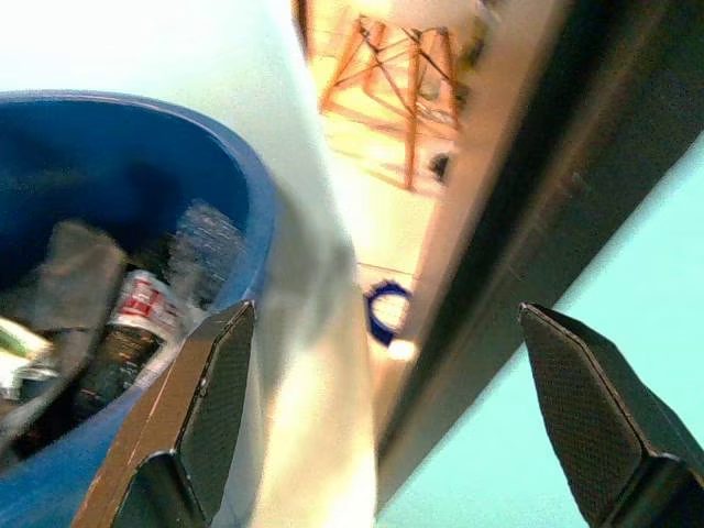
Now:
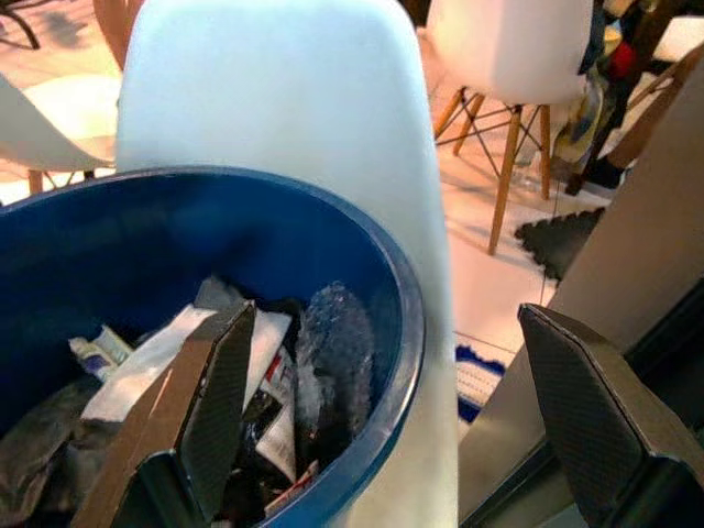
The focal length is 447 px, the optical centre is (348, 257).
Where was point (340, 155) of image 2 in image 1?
[204, 73]
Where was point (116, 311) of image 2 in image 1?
out of view
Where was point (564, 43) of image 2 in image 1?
out of view
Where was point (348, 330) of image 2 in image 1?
[223, 253]
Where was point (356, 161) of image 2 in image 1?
[222, 77]
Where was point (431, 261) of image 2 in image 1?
[318, 180]
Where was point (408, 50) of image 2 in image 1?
out of view
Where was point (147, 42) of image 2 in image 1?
out of view
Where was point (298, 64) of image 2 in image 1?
out of view
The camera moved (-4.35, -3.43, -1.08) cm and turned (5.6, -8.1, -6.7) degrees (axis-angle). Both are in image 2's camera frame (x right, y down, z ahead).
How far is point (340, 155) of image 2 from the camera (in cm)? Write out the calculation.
In image 1: (204, 73)
Lens distortion: small
Without the rotation = (204, 73) rotated by (-5.6, 8.1, 6.7) degrees = (293, 116)
Parallax in x = 293 - 340 = -47 px
Pixels from centre = 293 - 348 = -55 px
Depth = (focal length × move right - pixels from centre × move ahead) / parallax = (447 × (-4.35) - (-55) × (-1.08)) / (-47) = (-1944.45 - 59.4) / (-47) = -2003.85 / (-47) = 42.6 cm
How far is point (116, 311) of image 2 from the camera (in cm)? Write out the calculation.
In image 1: out of view, so can't triangulate
Depth by eye ≈ 40.0 cm
